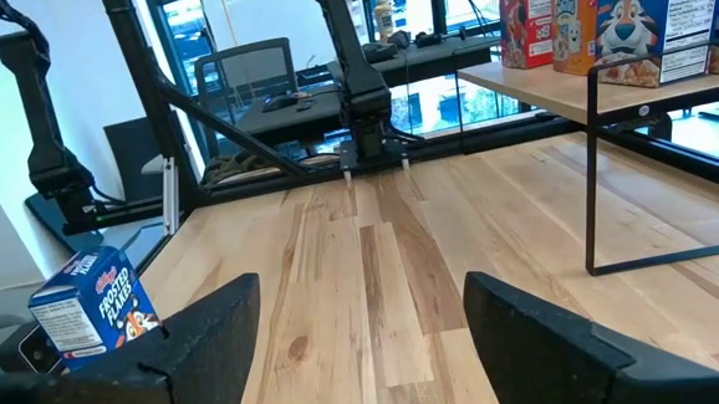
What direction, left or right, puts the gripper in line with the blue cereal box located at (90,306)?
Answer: left
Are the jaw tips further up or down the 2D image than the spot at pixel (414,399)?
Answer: up
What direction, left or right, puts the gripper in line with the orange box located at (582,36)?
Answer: right
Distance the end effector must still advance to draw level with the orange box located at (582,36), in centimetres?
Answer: ~35.3 cm
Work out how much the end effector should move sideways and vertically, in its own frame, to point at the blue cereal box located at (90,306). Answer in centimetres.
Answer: 18.7 cm left, 10.9 cm down
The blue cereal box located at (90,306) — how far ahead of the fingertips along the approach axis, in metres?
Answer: ~0.158 m
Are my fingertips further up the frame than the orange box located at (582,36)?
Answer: no
